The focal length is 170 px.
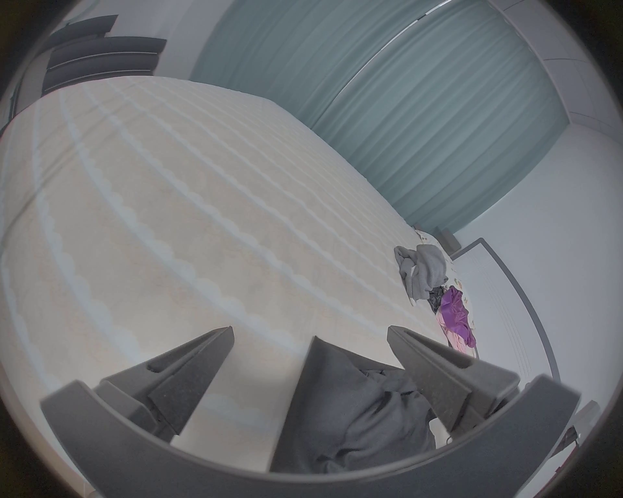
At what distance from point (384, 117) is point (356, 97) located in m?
0.269

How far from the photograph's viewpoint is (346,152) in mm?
1289

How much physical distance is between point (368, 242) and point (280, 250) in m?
0.275

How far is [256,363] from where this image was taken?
0.408ft

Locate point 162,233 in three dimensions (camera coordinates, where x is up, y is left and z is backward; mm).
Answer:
(16, 145, -130)

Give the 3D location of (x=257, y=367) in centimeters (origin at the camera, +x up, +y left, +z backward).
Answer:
(-10.2, 4.6, -12.3)

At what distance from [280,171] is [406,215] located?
149.9cm

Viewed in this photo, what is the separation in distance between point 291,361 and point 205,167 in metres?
0.279

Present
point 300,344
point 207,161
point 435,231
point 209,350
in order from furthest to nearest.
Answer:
point 435,231 → point 207,161 → point 300,344 → point 209,350

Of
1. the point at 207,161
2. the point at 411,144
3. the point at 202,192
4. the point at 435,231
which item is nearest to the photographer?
the point at 202,192

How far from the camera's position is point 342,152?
4.259 ft

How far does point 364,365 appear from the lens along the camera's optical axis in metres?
0.180

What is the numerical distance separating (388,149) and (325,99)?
657 millimetres

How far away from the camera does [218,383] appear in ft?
0.318

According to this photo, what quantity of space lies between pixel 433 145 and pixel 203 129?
1.557m

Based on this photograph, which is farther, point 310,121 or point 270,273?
point 310,121

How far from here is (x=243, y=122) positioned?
387 millimetres

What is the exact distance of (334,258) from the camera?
28.5 centimetres

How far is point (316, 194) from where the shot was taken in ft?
1.268

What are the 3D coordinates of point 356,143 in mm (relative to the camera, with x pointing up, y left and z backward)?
(880, -377, -1223)

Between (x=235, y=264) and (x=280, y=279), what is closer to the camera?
(x=235, y=264)

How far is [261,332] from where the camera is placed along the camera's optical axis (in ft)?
0.474

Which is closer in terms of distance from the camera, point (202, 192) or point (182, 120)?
point (202, 192)
